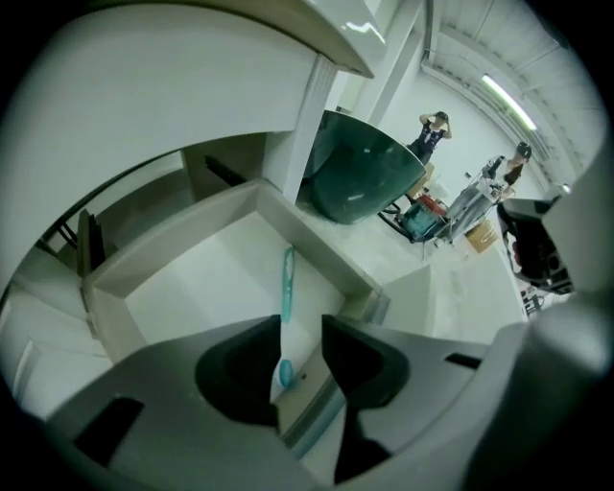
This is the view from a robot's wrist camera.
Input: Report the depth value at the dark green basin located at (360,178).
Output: Close to 63.4 cm.
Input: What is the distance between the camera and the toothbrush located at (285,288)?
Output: Close to 18.7 cm.
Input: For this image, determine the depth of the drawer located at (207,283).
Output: Somewhere near 16.0 cm.
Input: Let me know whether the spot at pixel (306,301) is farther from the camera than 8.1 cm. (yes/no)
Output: yes
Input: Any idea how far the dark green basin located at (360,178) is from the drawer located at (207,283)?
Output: It comes to 71.7 cm.
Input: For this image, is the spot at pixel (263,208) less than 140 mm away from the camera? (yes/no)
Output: no
